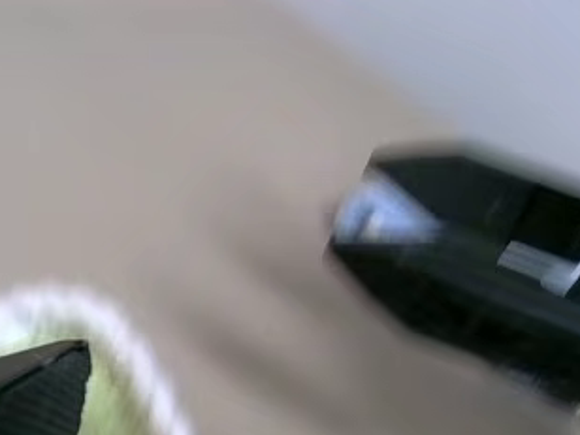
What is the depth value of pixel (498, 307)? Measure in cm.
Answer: approximately 16.4 cm
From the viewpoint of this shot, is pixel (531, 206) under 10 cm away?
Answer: no
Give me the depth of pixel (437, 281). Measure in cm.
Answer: approximately 16.6 cm
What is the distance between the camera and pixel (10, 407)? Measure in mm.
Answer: approximately 73 mm
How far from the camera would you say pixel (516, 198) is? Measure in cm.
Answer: approximately 23.2 cm
